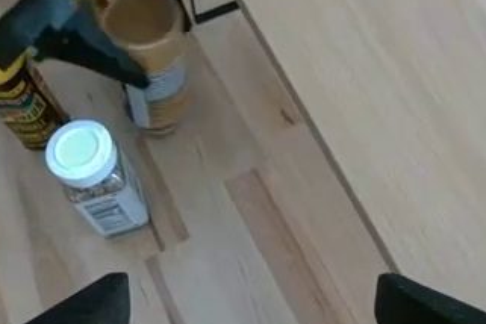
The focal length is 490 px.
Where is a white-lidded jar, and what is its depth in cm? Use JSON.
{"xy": [88, 164], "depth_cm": 31.3}
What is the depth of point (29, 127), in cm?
41.7
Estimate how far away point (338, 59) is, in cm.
27.5
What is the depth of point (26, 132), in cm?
42.4
